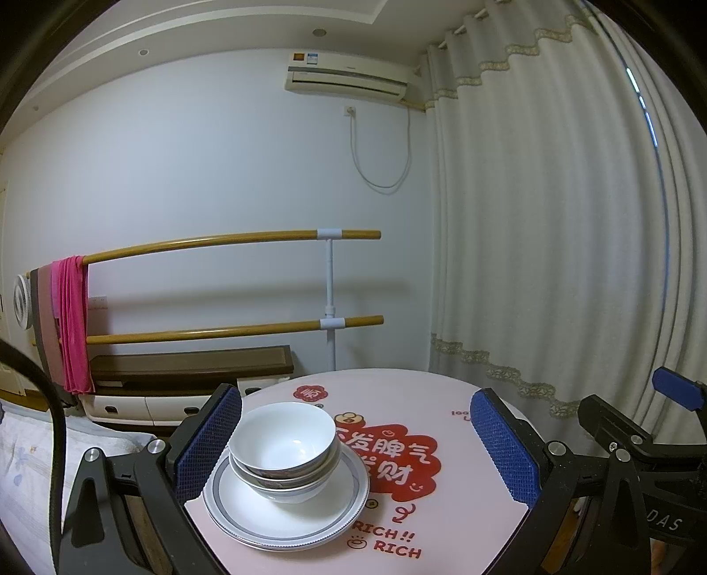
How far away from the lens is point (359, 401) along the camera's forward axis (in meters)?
0.572

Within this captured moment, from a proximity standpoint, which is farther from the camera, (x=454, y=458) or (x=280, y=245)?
(x=280, y=245)

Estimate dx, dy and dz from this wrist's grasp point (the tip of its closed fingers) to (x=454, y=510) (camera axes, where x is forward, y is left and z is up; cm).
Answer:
(14.5, -12.9, -22.5)

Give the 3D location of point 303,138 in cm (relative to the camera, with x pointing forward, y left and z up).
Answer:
(153.7, 33.2, 109.8)

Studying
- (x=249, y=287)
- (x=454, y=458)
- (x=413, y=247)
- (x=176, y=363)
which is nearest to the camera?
(x=454, y=458)

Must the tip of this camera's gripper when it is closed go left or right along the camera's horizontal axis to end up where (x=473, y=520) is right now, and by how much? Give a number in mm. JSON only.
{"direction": "right", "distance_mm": 149}

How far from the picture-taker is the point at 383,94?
1.512 meters

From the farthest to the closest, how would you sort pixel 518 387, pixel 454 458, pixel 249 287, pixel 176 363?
pixel 249 287 → pixel 176 363 → pixel 518 387 → pixel 454 458

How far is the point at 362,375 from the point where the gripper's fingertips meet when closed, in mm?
580

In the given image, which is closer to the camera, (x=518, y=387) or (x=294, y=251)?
(x=518, y=387)

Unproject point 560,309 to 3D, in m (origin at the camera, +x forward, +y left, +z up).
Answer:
(0.897, -0.825, -0.002)

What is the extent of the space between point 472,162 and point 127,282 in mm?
2202

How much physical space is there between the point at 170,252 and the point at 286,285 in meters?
0.791

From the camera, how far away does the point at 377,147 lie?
1.681 meters

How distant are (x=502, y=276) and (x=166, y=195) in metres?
1.978

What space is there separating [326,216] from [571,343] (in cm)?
151.7

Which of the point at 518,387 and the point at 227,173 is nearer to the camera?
the point at 518,387

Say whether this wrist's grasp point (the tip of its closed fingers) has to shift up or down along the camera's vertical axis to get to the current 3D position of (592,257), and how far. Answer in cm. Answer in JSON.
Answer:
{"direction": "up", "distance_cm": 22.0}

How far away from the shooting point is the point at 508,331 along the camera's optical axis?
1220 mm

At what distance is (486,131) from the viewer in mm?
1099

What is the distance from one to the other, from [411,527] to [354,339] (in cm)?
169.1

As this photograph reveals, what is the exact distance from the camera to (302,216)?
5.425 feet

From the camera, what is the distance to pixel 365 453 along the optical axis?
1.341 feet

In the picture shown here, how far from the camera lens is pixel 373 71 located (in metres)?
1.360

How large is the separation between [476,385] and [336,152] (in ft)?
5.537

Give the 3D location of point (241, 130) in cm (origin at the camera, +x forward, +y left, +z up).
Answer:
(140.7, 72.7, 113.9)

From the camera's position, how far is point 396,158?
1.734m
